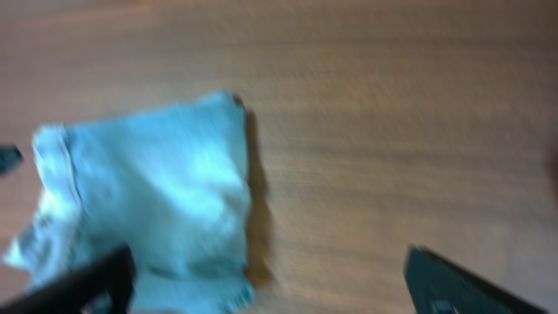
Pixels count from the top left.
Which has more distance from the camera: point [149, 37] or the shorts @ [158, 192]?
Point [149, 37]
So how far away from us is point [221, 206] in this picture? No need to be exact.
11 inches
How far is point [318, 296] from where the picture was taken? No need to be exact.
11 inches
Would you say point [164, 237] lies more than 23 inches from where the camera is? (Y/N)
N
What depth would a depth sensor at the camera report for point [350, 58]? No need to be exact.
13 inches
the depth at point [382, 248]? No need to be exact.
11 inches
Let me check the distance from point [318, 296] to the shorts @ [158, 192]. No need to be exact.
8 inches
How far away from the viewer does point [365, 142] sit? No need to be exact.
12 inches
